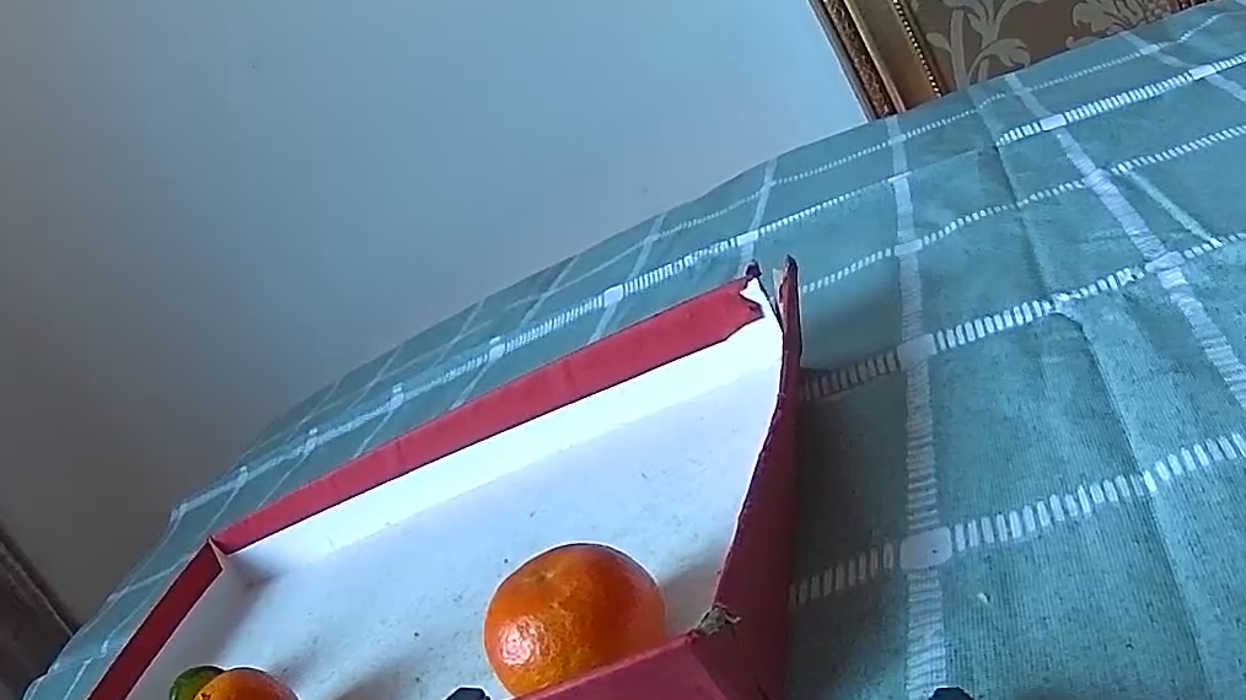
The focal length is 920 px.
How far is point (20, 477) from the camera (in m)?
0.983
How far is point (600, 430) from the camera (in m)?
0.362
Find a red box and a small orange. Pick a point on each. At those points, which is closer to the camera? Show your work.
Red box: at (655, 440), depth: about 33.7 cm
Small orange: at (580, 607), depth: about 21.1 cm
Depths: 21.1 < 33.7
Answer: small orange
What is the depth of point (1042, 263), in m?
0.314
